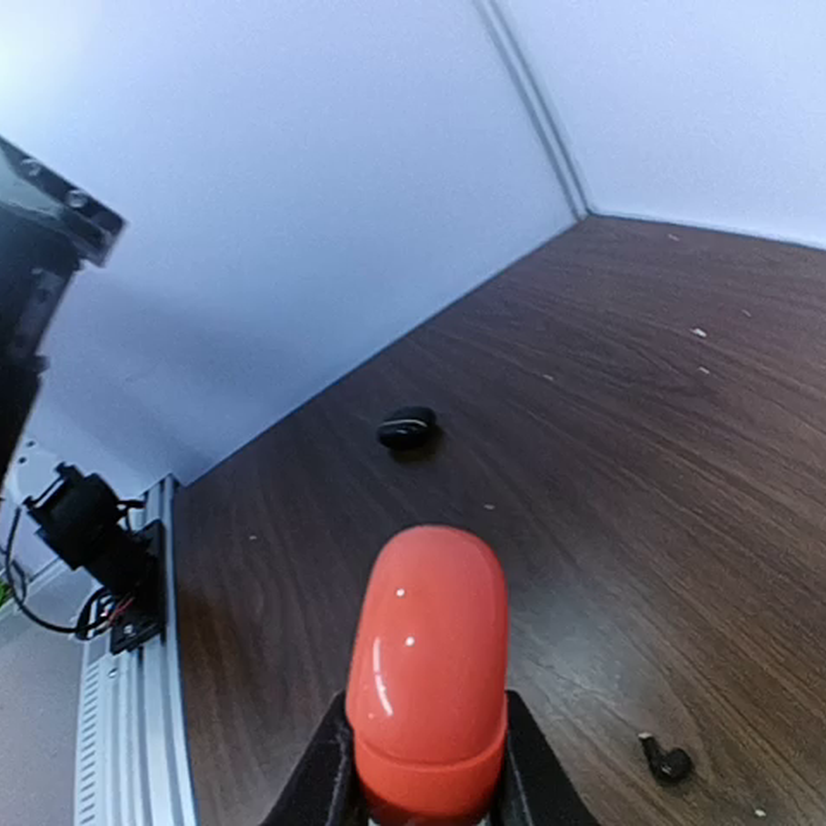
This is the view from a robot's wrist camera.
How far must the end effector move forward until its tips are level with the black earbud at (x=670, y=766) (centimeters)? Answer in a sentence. Depth-wise, along the approach, the black earbud at (x=670, y=766) lies in front of the fingers by 6.7cm.
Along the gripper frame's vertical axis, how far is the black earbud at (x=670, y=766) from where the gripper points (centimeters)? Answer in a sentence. In the wrist camera image, the vertical offset of the black earbud at (x=670, y=766) from the gripper's pointing line is 14.4cm down.
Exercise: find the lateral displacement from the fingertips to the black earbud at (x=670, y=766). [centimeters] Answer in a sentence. Compared with the fingertips, the black earbud at (x=670, y=766) sits off to the side by 11.2cm right.
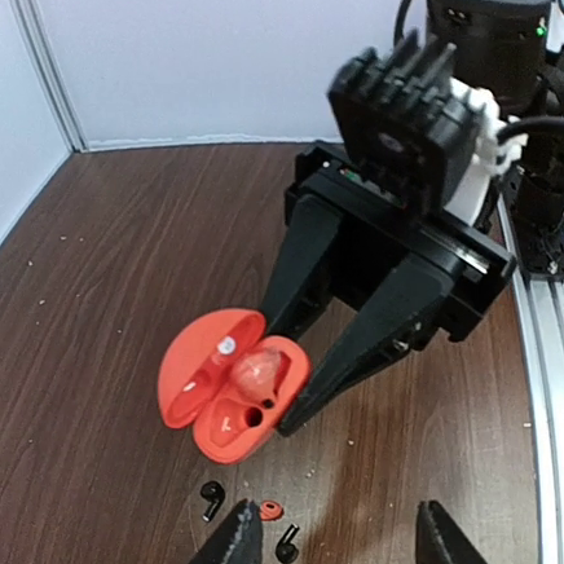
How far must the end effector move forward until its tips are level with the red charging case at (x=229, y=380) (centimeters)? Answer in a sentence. Depth-wise, along the approach, the red charging case at (x=229, y=380) lies in front of the fingers by 5.5cm.
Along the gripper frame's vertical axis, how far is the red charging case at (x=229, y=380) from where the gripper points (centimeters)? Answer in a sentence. In the wrist camera image, the vertical offset of the red charging case at (x=229, y=380) from the gripper's pointing line is 0.2cm up.
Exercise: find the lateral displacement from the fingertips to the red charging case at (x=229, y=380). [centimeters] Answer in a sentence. Compared with the fingertips, the red charging case at (x=229, y=380) sits off to the side by 3.7cm left.
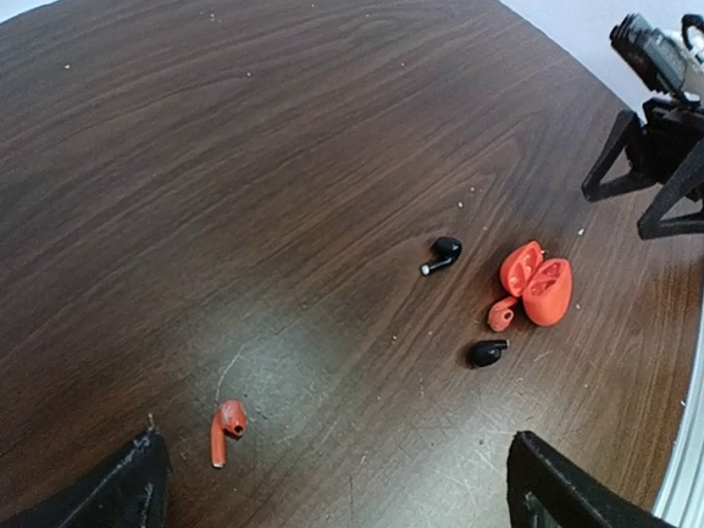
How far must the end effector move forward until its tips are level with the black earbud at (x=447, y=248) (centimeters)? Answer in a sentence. Depth-wise, along the approach, the black earbud at (x=447, y=248) lies in front of the fingers by 16.5cm.
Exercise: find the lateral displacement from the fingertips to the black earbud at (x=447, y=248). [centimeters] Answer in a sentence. Compared with the fingertips, the black earbud at (x=447, y=248) sits off to the side by 6.8cm right.
